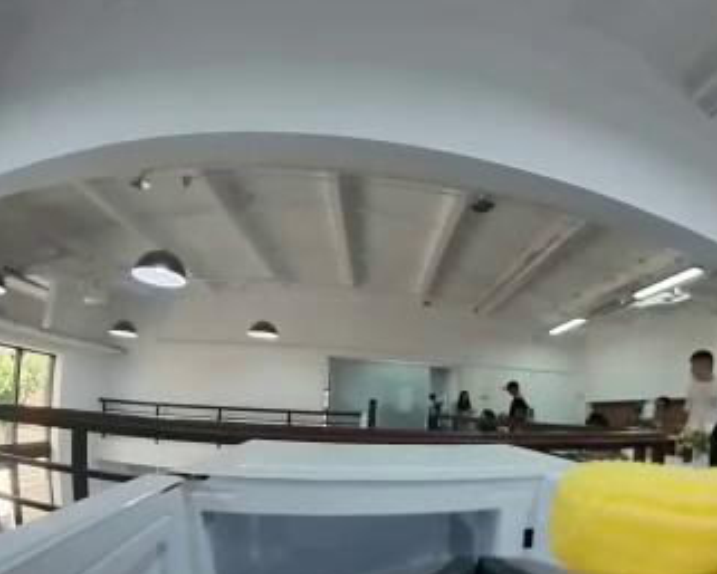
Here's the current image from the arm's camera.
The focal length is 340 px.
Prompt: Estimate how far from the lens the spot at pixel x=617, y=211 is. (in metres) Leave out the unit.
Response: 1.44

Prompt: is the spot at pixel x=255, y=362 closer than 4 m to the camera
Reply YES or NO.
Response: NO

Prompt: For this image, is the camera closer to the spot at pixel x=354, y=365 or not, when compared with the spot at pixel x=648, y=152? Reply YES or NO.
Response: NO

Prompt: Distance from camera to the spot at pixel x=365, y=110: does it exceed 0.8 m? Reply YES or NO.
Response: YES

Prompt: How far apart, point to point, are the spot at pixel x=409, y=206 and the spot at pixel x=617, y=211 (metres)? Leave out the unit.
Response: 2.73

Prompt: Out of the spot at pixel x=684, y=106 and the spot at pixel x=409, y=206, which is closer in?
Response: spot at pixel x=684, y=106

